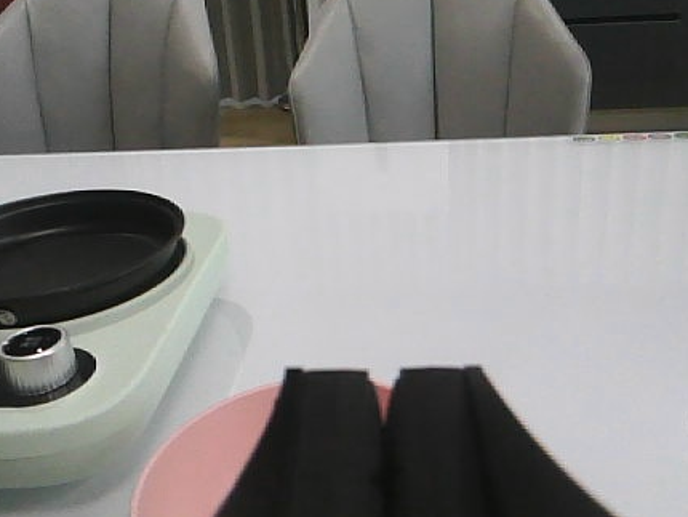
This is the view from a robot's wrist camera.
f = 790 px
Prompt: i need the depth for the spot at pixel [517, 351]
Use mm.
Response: 498 millimetres

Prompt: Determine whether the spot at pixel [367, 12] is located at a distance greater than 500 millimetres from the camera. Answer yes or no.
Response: yes

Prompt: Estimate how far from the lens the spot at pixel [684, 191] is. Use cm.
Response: 72.7 centimetres

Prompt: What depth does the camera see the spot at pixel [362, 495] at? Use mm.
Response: 86 millimetres

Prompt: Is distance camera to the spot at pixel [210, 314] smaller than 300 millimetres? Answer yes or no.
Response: no

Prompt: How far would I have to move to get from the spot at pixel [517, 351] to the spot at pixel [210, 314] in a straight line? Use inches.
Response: 8.5 inches

